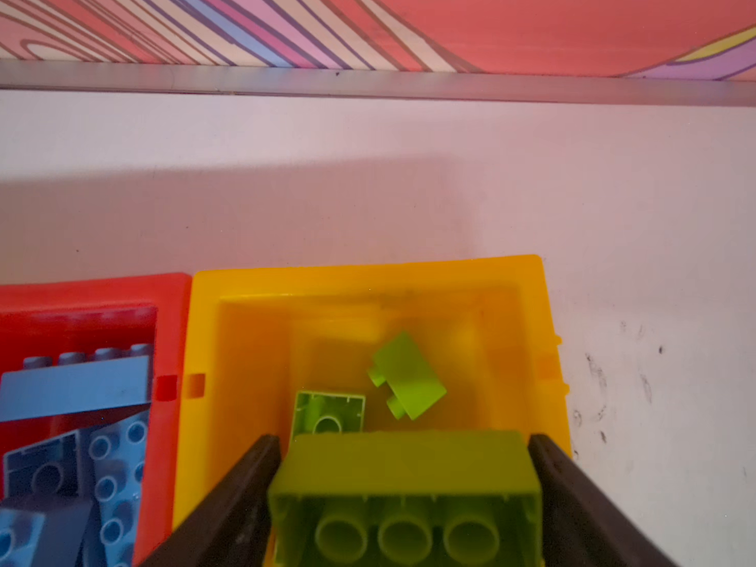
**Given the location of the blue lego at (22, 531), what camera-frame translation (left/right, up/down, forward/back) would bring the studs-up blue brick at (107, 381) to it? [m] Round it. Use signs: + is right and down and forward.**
-0.02, 0.05, -0.02

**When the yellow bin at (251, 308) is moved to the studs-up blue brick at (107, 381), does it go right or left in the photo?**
left

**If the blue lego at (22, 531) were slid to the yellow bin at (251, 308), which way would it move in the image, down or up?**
up

